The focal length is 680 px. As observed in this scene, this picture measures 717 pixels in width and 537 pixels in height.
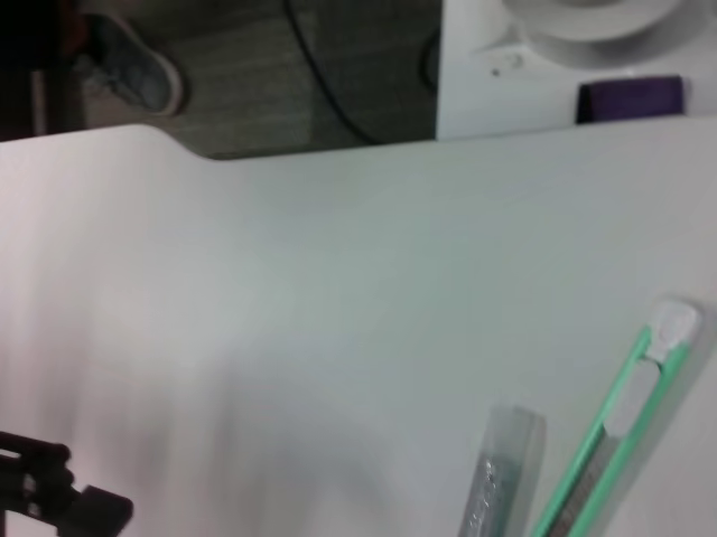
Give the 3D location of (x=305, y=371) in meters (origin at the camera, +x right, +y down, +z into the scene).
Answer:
(-0.021, 0.045, 0.306)

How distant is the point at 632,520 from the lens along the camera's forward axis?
24.0 cm

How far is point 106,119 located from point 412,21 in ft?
2.630

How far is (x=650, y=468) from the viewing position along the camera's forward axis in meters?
0.238

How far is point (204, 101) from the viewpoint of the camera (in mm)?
1542

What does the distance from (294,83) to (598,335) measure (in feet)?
4.161

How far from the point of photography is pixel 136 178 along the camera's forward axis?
0.367m

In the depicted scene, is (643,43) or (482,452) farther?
(643,43)

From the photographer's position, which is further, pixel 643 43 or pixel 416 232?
pixel 643 43

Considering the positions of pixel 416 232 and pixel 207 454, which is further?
pixel 207 454

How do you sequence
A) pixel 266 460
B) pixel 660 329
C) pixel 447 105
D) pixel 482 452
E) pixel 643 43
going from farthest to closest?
pixel 447 105 → pixel 643 43 → pixel 266 460 → pixel 482 452 → pixel 660 329

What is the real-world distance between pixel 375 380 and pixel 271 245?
3.24 inches

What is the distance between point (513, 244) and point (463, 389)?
61 mm

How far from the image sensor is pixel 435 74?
4.215 feet

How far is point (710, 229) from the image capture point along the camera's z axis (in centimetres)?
23.7

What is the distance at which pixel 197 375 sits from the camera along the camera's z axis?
33.5 centimetres

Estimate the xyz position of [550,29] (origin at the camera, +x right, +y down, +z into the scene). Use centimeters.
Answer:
(21.8, -26.5, 75.1)

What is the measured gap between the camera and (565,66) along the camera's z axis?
82.8cm

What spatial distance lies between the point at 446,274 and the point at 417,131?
3.432ft

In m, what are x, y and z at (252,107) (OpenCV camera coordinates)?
(-0.212, -0.354, 1.475)

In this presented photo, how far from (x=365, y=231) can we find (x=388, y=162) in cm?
3.1

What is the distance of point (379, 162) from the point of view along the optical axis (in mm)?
299

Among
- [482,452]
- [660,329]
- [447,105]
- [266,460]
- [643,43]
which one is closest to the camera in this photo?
[660,329]
